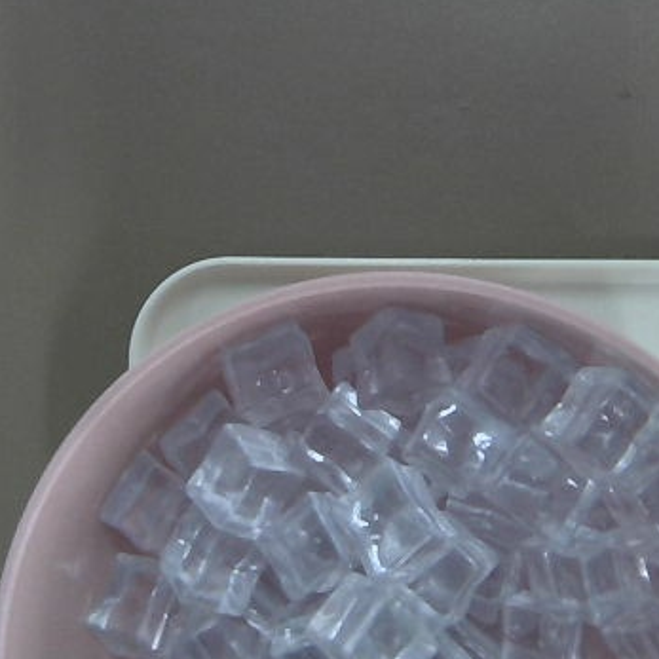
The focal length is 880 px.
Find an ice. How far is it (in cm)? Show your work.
Pixel: (272, 375)
Edge pixels: (230, 391), (314, 361)
Size in the image = √((314 − 230)² + (391 − 361)²) = 89 px
Real size ≈ 2.6 cm
Distance = focal length × real size / size in the image = 880 × 2.6 / 89 = 25.7 cm
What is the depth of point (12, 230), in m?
0.33
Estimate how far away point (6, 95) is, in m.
0.33
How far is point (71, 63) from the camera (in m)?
0.33
